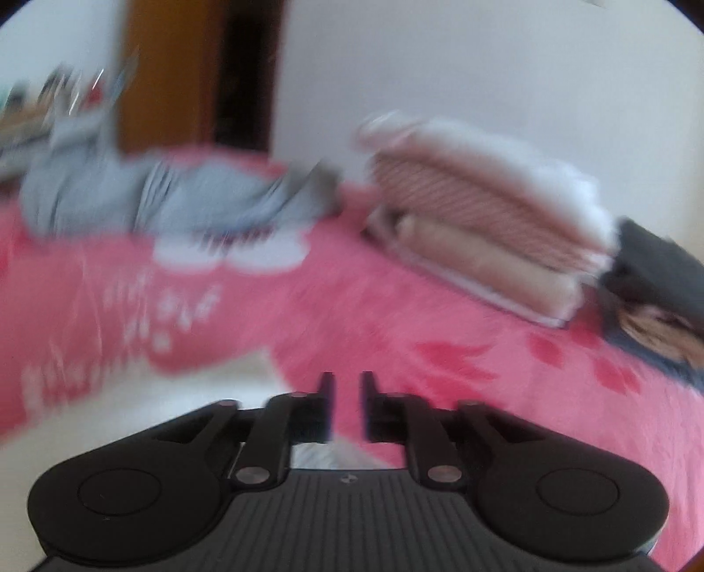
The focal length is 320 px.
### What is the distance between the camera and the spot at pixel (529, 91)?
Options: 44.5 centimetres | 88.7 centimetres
88.7 centimetres

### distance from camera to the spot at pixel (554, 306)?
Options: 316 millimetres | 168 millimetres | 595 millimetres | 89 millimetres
316 millimetres

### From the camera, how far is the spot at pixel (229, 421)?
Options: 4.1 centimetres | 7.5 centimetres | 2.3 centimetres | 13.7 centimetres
7.5 centimetres

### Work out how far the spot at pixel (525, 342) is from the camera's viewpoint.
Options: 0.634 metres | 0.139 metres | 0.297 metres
0.297 metres

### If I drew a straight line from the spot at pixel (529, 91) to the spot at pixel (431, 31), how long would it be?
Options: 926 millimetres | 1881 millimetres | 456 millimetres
456 millimetres

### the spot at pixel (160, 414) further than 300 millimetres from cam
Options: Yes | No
No

